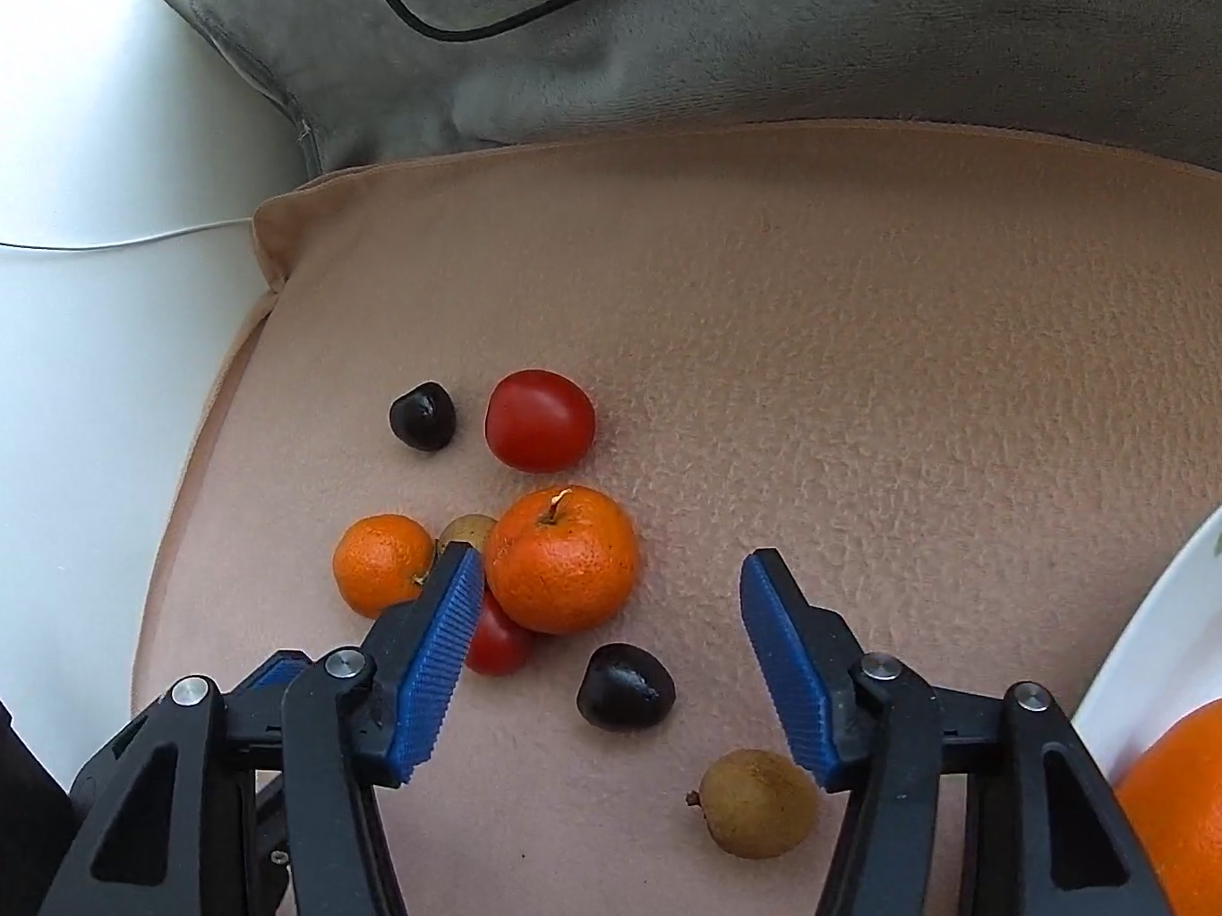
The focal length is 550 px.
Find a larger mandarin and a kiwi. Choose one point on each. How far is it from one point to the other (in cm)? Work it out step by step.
Larger mandarin: at (562, 559), depth: about 13.1 cm
Kiwi: at (755, 802), depth: about 9.3 cm
Offset across the image: about 6.4 cm
Depth offset = 13.1 - 9.3 = 3.8 cm
Straight-line distance = sqrt(offset across the image^2 + depth offset^2) = sqrt(6.4^2 + 3.8^2) = 7.4 cm
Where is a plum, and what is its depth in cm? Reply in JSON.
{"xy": [625, 686], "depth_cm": 12.4}
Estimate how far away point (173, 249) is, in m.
0.250
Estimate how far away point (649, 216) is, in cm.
20.0
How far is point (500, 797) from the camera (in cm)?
13.6
